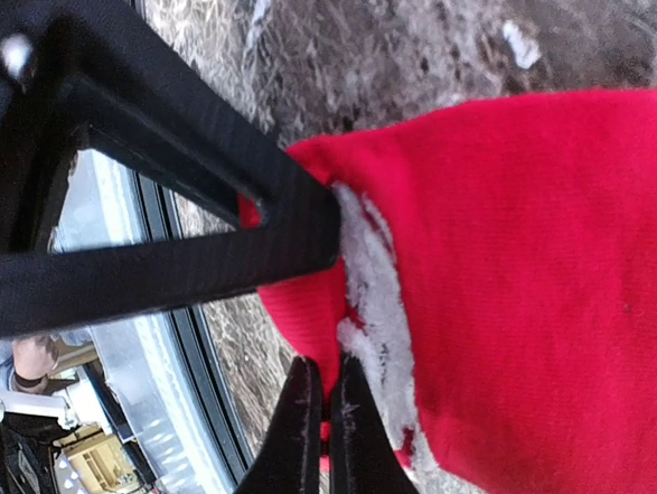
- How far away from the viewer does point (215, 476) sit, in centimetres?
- about 22.9 cm
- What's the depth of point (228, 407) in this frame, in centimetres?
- about 17.3 cm
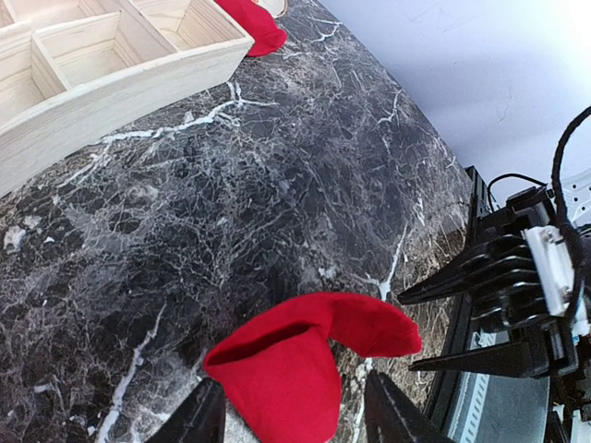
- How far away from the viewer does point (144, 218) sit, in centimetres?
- about 18.3 cm
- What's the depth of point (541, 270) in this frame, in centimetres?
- about 8.5 cm
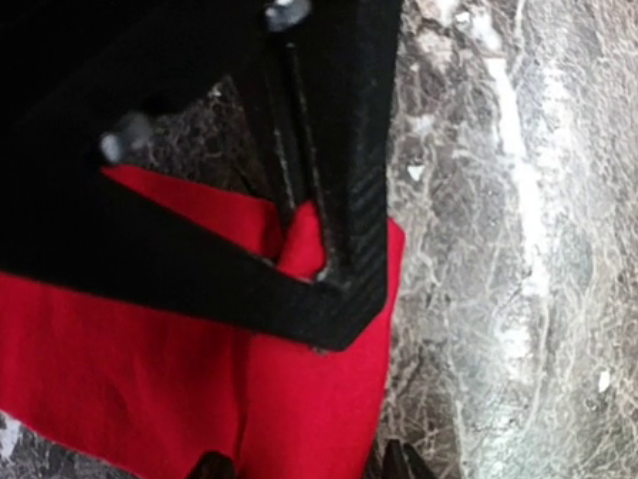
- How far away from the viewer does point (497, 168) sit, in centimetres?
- about 11.0 cm
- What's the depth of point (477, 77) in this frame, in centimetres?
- about 11.0 cm
